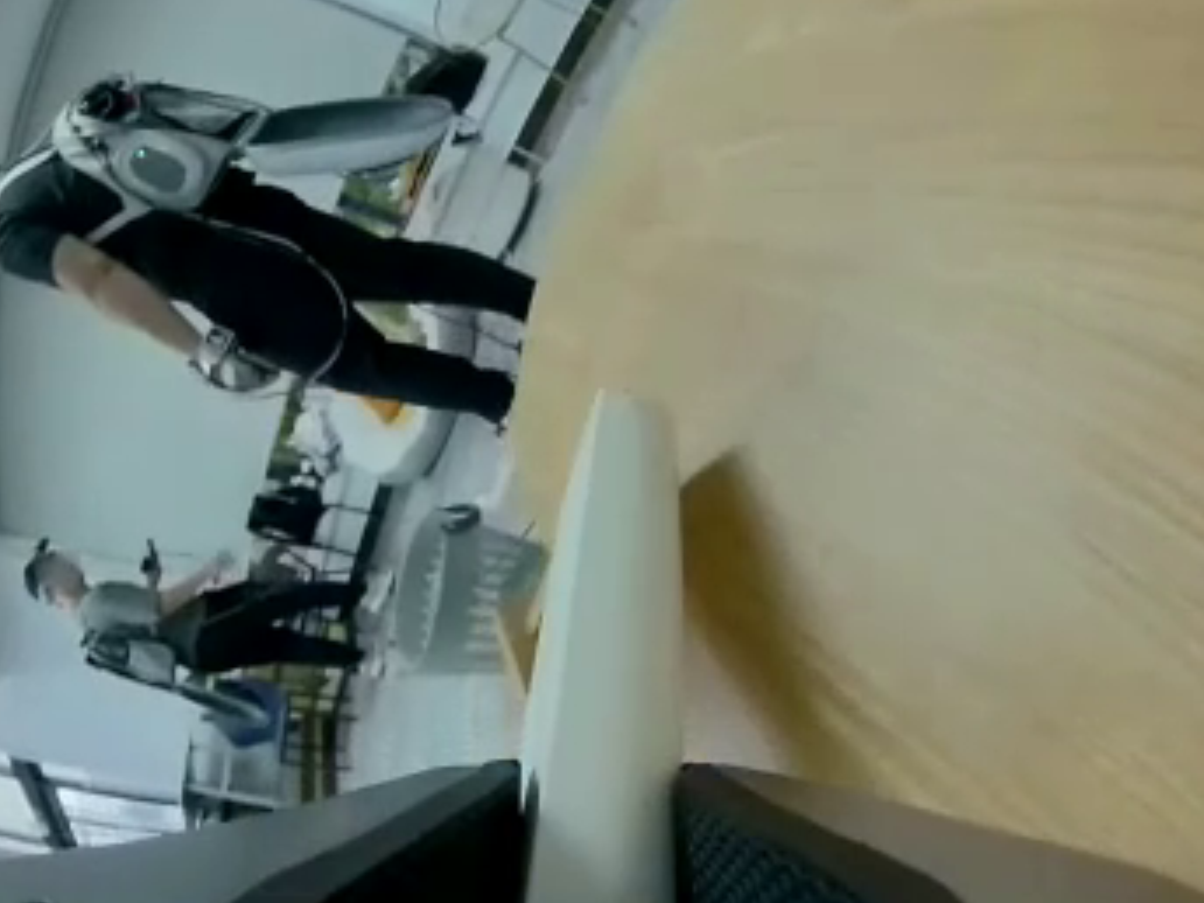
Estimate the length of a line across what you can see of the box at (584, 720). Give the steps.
Real size ≈ 3.1 cm
Endpoints: (527, 719), (681, 723)
Apparent size = √((681 − 527)² + (723 − 719)²) = 154 px
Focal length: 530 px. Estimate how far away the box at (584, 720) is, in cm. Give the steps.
Depth = focal length × real size / apparent size = 530 × 3.1 / 154 = 10.7 cm
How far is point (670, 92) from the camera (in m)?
0.267
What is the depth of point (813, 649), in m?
0.132
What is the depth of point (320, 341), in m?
1.038
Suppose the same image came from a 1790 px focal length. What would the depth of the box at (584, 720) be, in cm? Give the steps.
Depth = focal length × real size / apparent size = 1790 × 3.1 / 154 = 36.0 cm
